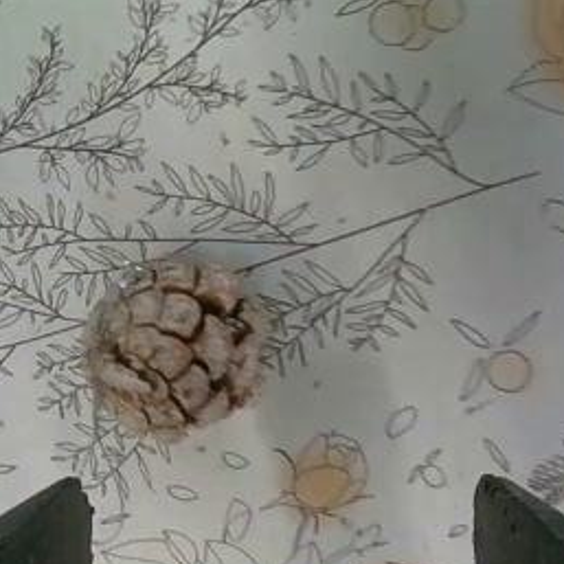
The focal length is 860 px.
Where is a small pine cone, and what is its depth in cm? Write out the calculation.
Pixel: (174, 345)
Endpoints: (88, 344), (257, 357)
Apparent size = √((257 - 88)² + (357 - 344)²) = 169 px
Actual size ≈ 3.6 cm
Depth = focal length · actual size / apparent size = 860 · 3.6 / 169 = 18.3 cm
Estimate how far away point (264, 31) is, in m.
0.18
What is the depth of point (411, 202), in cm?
18.4
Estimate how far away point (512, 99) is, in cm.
17.6
